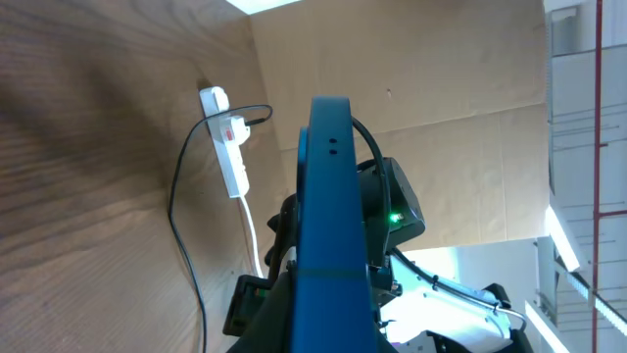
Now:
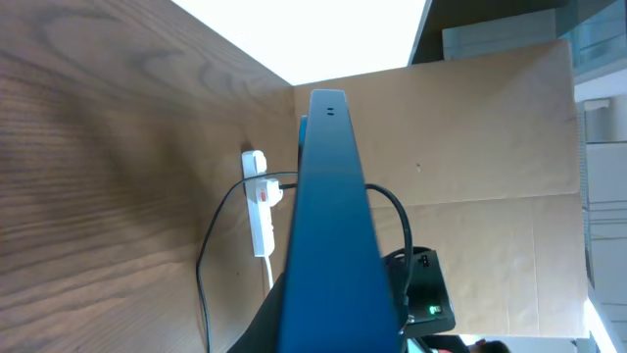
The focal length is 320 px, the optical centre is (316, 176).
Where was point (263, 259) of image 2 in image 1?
[239, 199]
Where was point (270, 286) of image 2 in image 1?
[251, 224]
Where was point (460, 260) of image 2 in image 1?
[434, 180]
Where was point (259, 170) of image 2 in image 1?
[220, 107]
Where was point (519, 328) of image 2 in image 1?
[489, 236]
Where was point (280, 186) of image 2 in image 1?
[246, 123]
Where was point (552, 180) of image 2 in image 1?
[519, 93]
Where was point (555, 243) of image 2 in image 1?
[522, 154]
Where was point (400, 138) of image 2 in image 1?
[368, 63]
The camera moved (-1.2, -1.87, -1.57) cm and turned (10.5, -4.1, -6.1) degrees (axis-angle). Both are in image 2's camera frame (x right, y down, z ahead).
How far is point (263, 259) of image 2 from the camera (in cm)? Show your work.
Same point in image 1: (239, 199)
Lens distortion: small
With the camera's turn undone = (239, 199) rotated by (-10.5, 4.1, 6.1) degrees = (256, 251)
Disparity in y = 251 - 259 = -8 px, too small to triangulate
Estimated depth ≈ 65.4 cm
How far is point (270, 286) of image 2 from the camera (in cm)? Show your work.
Same point in image 1: (251, 224)
Lens distortion: small
With the camera's turn undone = (251, 224) rotated by (-10.5, 4.1, 6.1) degrees = (264, 279)
Disparity in y = 279 - 286 = -7 px, too small to triangulate
Estimated depth ≈ 65.1 cm
